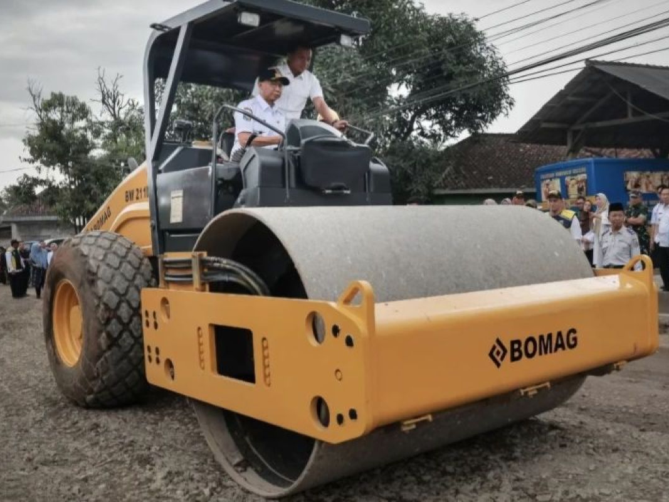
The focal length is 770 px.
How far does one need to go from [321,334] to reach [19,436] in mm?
2659

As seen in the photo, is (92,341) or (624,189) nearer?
(92,341)

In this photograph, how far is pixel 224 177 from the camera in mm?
4327

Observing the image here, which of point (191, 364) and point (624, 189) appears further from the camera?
point (624, 189)

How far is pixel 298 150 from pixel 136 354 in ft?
5.17

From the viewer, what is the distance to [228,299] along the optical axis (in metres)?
3.26

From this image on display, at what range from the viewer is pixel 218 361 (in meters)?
3.52

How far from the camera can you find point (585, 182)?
16146 mm

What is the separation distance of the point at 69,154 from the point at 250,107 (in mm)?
25979

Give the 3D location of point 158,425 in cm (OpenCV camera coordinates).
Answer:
(-105, 104, 462)

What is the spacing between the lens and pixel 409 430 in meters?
3.08

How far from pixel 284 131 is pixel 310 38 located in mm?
941

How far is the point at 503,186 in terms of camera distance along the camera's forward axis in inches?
1128

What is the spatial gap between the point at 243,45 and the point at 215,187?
142 cm

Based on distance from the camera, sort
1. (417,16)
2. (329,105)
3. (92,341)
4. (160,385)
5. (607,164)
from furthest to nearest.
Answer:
(417,16) → (329,105) → (607,164) → (92,341) → (160,385)

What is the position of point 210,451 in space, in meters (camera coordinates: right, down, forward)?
(-0.65, 1.05, 4.04)

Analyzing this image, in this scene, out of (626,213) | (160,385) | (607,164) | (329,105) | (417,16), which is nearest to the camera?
(160,385)

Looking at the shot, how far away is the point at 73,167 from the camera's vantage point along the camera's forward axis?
2873 cm

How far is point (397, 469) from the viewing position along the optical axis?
3645mm

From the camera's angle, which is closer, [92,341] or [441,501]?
[441,501]

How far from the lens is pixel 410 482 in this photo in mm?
3483

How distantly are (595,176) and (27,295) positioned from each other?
1493 centimetres

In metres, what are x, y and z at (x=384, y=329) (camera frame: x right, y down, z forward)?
(0.17, 0.27, 2.65)
